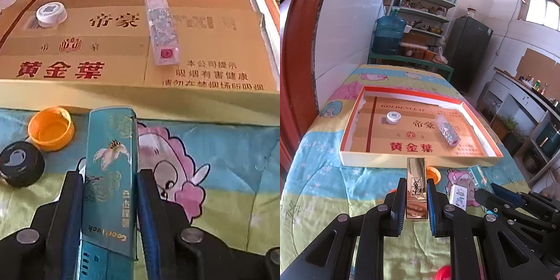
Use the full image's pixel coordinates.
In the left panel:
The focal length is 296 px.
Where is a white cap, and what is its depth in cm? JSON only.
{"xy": [51, 15], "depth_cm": 27.7}
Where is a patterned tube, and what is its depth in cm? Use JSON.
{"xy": [160, 29], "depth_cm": 22.8}
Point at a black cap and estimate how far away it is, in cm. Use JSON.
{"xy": [21, 164], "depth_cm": 17.5}
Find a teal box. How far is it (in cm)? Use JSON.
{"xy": [108, 176], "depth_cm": 11.8}
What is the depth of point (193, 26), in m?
0.255
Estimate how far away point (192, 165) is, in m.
0.170
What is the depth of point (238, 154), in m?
0.169
